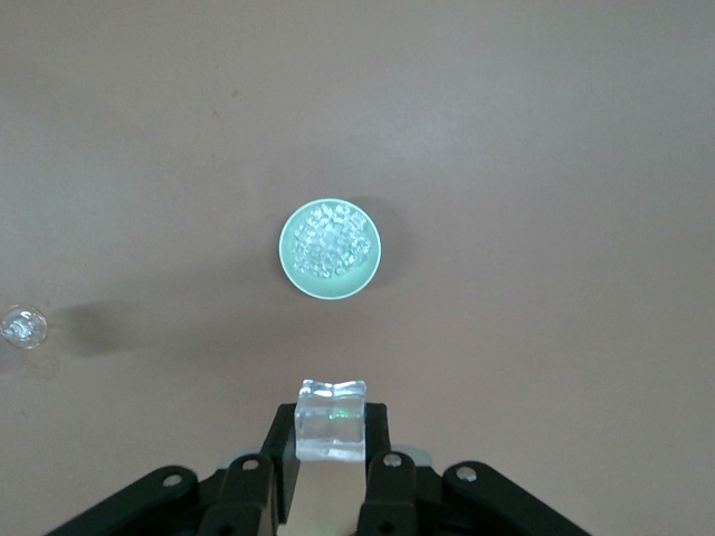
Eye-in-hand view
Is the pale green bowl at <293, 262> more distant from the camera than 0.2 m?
yes
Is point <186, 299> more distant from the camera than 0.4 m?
yes
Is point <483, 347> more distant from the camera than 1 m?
no
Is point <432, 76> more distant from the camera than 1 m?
no
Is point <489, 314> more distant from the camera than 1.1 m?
no
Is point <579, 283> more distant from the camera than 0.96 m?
no
